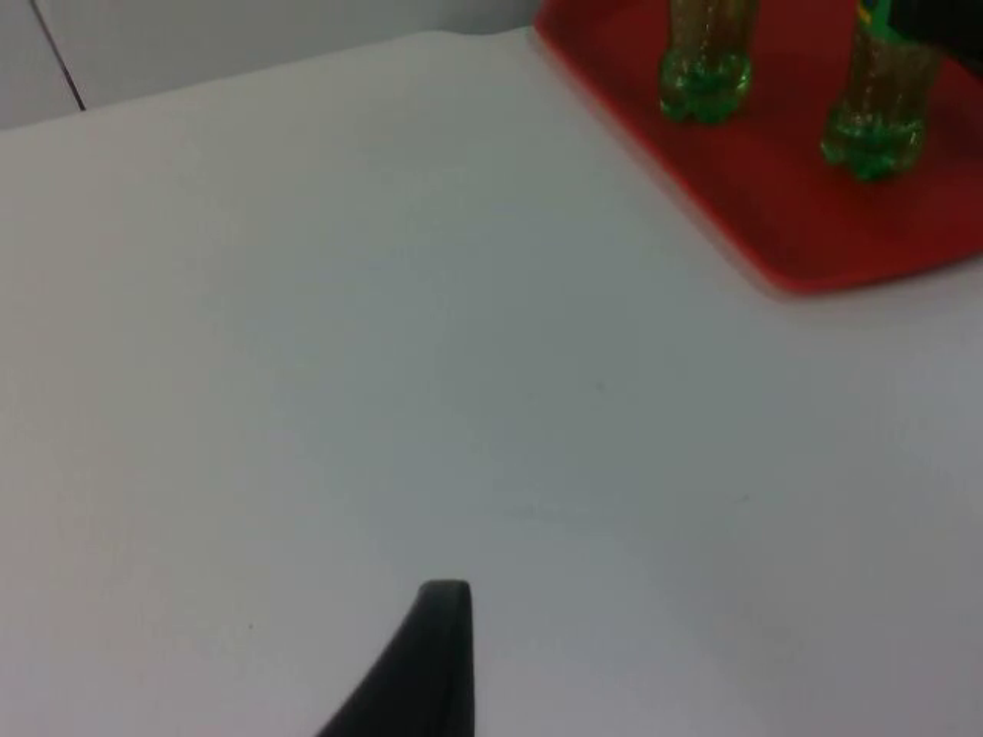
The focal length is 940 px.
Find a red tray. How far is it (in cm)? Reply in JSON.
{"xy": [820, 231], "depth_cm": 56.8}
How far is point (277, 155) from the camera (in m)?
0.653
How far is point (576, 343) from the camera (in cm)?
52.6
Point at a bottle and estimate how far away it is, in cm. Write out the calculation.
Pixel: (704, 69)
Edges: (663, 56), (749, 63)
Span in pixels = sqrt((749 - 663)**2 + (63 - 56)**2) = 86 px
Physical span ~ 5.6 cm
Depth = focal length * physical span / span in pixels = 940 * 5.6 / 86 = 61.2 cm
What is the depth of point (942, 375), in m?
0.496
